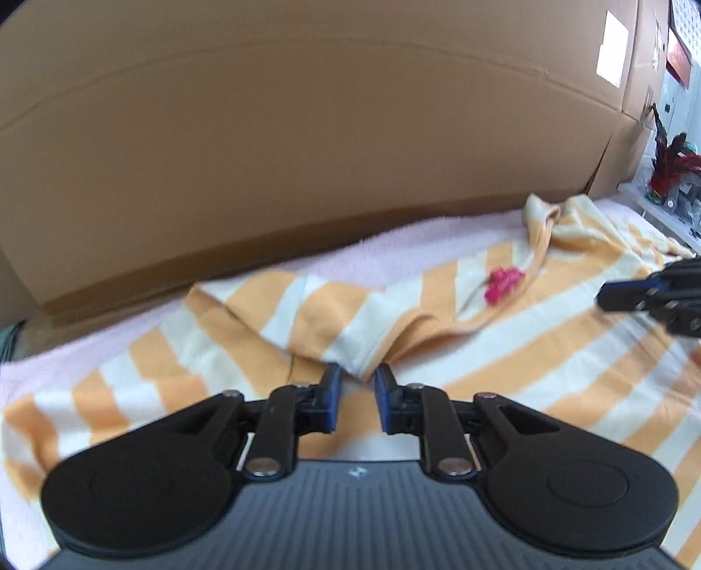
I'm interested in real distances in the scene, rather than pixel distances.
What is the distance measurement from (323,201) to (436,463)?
21.2cm

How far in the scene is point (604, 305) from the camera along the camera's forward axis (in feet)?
0.67

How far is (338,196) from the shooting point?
0.24 meters

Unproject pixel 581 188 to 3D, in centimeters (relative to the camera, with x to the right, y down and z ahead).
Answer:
(32.8, -15.4, 38.8)

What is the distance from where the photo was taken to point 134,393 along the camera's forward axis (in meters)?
0.13

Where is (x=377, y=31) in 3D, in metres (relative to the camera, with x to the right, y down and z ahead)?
(0.010, -0.163, 0.158)

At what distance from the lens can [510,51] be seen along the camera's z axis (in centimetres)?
19.5

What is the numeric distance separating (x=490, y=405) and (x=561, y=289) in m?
0.19

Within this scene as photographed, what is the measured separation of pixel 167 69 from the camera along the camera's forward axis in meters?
0.13

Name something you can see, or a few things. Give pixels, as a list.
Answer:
- red plant [673,164]

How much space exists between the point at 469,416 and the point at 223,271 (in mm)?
210

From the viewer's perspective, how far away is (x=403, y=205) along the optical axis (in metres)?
0.28

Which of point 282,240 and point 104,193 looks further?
point 282,240

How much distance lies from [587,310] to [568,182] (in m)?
0.24

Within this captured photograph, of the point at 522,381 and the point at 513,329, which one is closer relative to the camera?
the point at 522,381

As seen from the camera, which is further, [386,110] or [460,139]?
[460,139]

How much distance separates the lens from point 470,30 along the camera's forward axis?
173 millimetres

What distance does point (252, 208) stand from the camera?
0.712 feet
